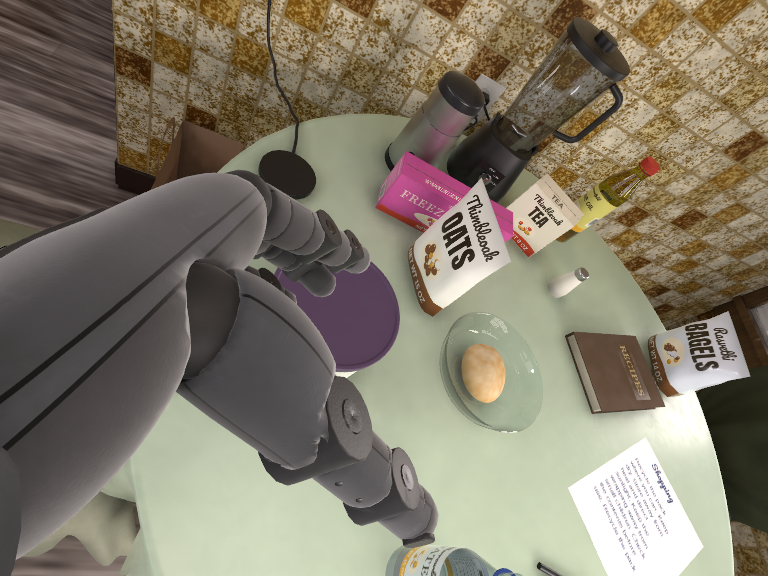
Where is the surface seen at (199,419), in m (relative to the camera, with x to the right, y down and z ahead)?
(-0.219, 0.156, 0.496)

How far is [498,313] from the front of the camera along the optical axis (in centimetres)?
82.6

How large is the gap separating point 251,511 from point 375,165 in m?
0.65

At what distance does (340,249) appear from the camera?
182mm

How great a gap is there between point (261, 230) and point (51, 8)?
7.021 feet

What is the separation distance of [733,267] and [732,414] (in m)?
0.59

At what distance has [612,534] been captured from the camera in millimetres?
709

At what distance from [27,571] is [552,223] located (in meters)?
1.34

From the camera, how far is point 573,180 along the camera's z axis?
1.25 m

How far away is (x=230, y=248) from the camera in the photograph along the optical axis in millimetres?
97

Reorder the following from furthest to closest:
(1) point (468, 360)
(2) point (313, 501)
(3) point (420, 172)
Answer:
1. (3) point (420, 172)
2. (1) point (468, 360)
3. (2) point (313, 501)

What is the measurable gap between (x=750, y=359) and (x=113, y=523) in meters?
2.15

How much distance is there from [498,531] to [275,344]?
658mm

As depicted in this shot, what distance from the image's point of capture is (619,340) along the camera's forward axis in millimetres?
938

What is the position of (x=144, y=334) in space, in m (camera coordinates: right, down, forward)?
(-0.037, 0.007, 0.065)

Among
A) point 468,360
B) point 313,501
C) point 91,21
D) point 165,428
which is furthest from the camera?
point 91,21

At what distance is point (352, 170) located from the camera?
814mm

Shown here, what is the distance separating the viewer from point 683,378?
3.028ft

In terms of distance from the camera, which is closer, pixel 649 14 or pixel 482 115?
pixel 649 14

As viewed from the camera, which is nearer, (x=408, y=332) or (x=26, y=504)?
(x=26, y=504)

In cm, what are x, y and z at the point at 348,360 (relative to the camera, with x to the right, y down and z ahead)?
(-4.1, 8.4, 48.4)

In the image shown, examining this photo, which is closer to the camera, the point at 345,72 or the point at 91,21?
the point at 345,72

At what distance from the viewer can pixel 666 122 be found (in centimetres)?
107.3
